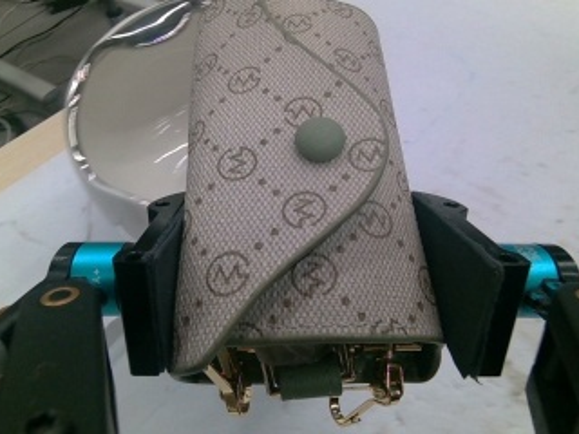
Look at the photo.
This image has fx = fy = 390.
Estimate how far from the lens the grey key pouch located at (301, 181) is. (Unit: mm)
73
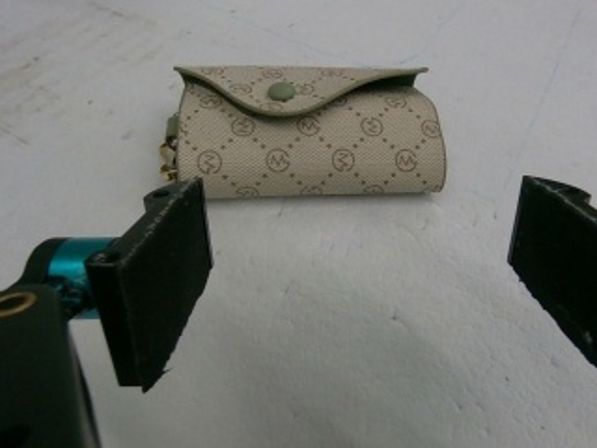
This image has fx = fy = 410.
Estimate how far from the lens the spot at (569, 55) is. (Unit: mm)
230
